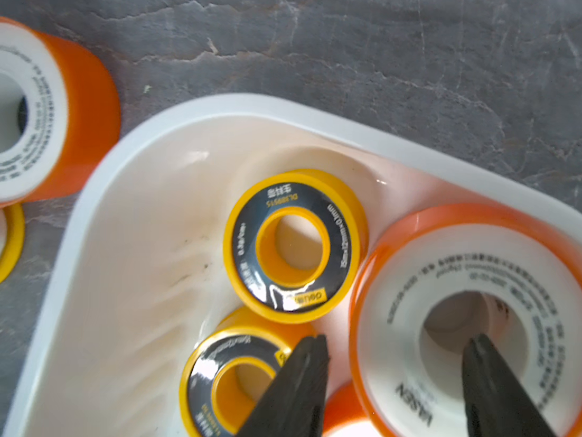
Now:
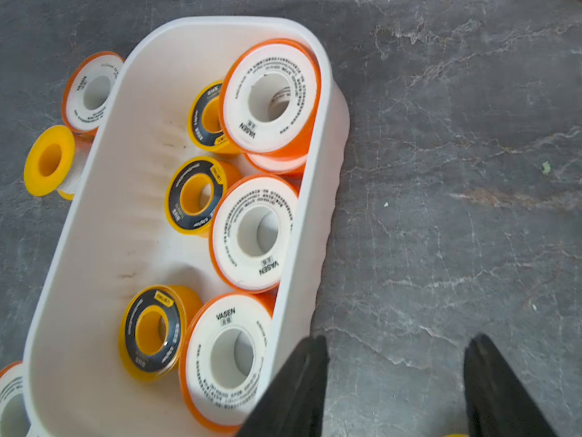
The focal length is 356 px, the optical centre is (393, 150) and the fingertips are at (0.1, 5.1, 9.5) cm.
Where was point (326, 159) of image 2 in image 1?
out of view
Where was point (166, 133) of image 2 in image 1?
[178, 262]
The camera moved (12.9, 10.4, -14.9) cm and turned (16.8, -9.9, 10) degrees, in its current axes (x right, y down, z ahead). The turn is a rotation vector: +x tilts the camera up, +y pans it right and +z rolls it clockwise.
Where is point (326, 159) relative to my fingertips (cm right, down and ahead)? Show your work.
In image 1: out of view, so can't triangulate
Depth by eye ≈ 21.1 cm
Right of the camera = (x - centre x) · depth / focal length = (326 - 393) · 21.1 / 356 = -4.0 cm
Down from the camera = (y - centre y) · depth / focal length = (159 - 150) · 21.1 / 356 = 0.5 cm
Offset = (right, down, depth) - fingertips = (-4.0, 0.5, 21.1) - (0.1, 5.1, 9.5) = (-4.1, -4.6, 11.6) cm
Between the fingers? no
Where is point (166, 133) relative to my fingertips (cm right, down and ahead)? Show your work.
In image 1: (178, 262)
Lens distortion: small
Corrected for the turn = (178, 262) rotated by (-16.8, 9.9, -10) degrees = (261, 411)
Parallax in y = 411 - 133 = 278 px
Pixels from centre = 411 - 150 = 261 px
Depth = (focal length · move down - pixels from centre · move ahead) / parallax = (356 · 10.4 - 261 · (-14.9)) / 278 = (3702.4 - (-3888.9)) / 278 = 7591.3 / 278 = 27.3 cm
Right of the camera = (x - centre x) · depth / focal length = (166 - 393) · 27.3 / 356 = -17.4 cm
Down from the camera = (y - centre y) · depth / focal length = (133 - 150) · 27.3 / 356 = -1.3 cm
Offset = (right, down, depth) - fingertips = (-17.4, -1.3, 27.3) - (0.1, 5.1, 9.5) = (-17.5, -6.4, 17.8) cm
Between the fingers? no
